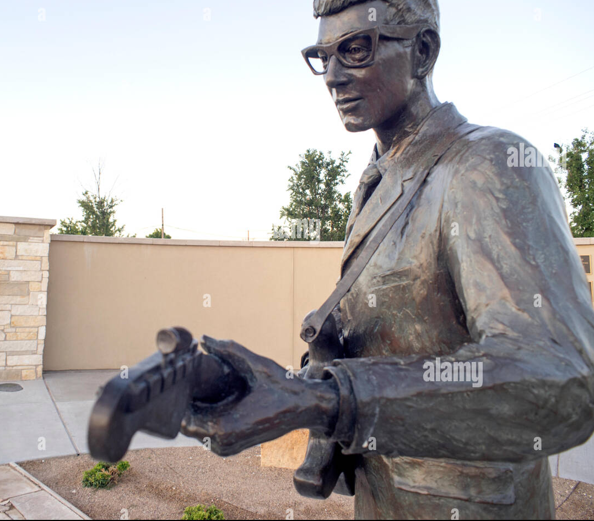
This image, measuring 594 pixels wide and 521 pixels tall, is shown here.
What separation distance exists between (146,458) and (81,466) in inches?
28.9

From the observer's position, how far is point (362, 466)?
146cm

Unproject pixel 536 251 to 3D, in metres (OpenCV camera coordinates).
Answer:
(0.49, -0.02, 0.99)

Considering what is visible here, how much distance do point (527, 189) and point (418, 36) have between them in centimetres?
60

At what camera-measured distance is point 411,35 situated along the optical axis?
136cm

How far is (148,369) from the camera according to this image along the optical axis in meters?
0.69

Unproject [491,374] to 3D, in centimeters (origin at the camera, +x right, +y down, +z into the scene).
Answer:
(36, 21, 89)

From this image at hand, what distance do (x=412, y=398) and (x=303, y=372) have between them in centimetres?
67

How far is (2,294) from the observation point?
855 centimetres

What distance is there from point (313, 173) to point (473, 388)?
2346 centimetres

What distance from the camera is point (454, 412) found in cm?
92

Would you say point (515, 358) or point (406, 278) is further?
point (406, 278)

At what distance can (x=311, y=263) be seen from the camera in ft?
35.9

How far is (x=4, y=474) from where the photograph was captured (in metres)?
4.88

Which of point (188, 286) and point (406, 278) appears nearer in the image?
point (406, 278)

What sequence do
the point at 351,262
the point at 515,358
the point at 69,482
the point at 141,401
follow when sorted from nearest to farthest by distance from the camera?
the point at 141,401 < the point at 515,358 < the point at 351,262 < the point at 69,482

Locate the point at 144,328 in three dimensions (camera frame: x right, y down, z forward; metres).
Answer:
(-3.33, 1.49, 10.58)

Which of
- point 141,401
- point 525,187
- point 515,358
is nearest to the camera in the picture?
point 141,401

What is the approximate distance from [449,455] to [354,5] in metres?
1.17

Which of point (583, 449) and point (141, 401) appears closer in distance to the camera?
point (141, 401)

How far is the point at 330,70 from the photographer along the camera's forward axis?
4.54 feet

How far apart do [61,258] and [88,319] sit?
4.54 feet

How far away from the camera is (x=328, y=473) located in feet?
4.71
